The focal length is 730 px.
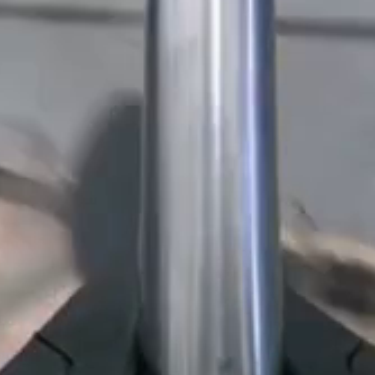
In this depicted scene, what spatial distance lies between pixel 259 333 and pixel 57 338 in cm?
2.0

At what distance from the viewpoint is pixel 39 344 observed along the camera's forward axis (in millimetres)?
74

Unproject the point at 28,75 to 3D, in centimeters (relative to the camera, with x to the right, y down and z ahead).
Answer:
(-57.3, -40.2, 255.1)

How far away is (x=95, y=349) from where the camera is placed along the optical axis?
0.236ft

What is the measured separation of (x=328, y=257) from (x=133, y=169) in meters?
0.118

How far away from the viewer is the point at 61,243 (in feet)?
1.673

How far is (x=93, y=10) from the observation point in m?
2.739

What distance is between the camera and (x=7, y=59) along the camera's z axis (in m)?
2.688

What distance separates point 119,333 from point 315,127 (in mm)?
1908

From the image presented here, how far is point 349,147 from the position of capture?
1853 millimetres

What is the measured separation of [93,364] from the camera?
69mm

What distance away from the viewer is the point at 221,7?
3.09 inches

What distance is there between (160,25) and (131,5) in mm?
2703

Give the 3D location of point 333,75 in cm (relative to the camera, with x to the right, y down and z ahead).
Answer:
(40.1, -31.6, 208.3)

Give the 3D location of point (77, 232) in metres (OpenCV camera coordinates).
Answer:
(-0.059, 0.024, 0.385)

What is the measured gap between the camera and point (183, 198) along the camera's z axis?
2.93 inches

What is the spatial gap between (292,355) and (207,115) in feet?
0.083
